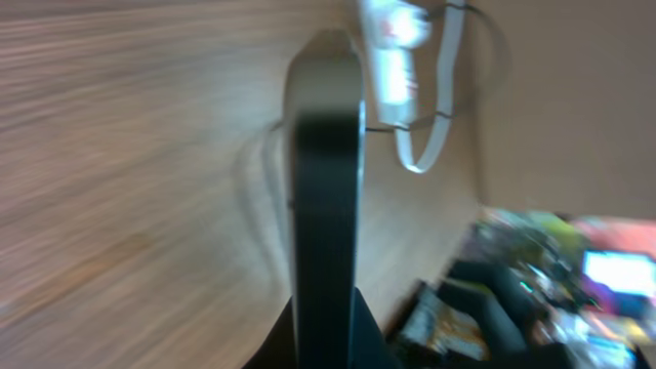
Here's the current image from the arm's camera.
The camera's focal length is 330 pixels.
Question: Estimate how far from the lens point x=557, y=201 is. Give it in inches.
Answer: 30.6 inches

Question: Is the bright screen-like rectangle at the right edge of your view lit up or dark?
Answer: Lit up

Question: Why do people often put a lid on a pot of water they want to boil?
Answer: To trap heat so it boils faster

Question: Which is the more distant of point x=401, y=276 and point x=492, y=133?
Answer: Point x=492, y=133

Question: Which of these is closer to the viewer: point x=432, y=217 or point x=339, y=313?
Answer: Point x=339, y=313

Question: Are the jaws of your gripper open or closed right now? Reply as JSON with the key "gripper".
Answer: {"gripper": "closed"}

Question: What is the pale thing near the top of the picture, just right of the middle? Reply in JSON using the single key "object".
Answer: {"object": "white device with a cable or strap looping from it"}

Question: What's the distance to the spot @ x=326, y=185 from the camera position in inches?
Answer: 1.9 inches

